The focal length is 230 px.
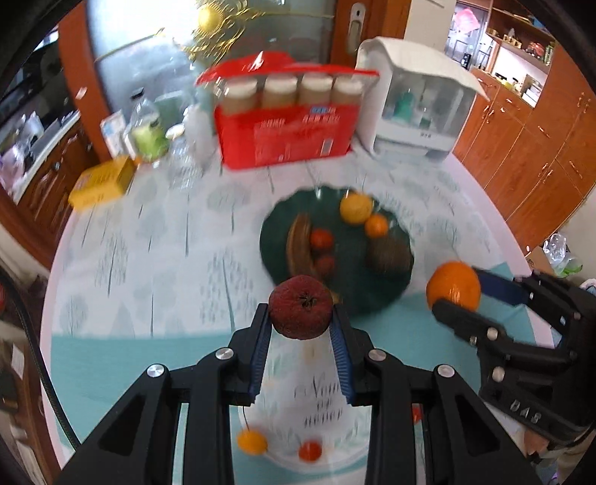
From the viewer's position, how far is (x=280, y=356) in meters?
0.268

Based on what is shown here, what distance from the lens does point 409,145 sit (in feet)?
1.561

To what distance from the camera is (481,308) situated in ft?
1.024

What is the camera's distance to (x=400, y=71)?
0.324 m

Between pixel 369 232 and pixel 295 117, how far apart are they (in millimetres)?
237

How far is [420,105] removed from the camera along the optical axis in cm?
39.7

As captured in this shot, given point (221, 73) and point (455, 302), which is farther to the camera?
point (221, 73)

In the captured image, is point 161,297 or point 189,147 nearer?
point 161,297

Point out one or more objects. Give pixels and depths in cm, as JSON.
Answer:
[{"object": "yellow citrus", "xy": [357, 209], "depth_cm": 35.3}, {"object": "brown banana", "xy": [298, 242], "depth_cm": 32.4}, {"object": "yellow box", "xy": [102, 184], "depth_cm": 37.2}, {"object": "small yellow-orange fruit", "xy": [252, 442], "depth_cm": 18.2}, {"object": "dark red fruit", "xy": [301, 313], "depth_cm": 10.3}, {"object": "brown rough-skinned fruit", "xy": [389, 257], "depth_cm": 29.8}]

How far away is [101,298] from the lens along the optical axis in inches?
11.05

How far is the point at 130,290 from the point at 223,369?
33.8 cm

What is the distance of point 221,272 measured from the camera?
32.8 centimetres

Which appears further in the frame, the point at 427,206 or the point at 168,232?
the point at 427,206

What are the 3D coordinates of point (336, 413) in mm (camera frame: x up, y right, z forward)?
(-211, 49, 228)

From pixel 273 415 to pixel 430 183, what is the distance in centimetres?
56.3

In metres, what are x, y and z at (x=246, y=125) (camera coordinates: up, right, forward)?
(0.202, -0.087, 0.355)

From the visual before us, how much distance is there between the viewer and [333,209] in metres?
0.396

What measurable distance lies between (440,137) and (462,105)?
111 millimetres
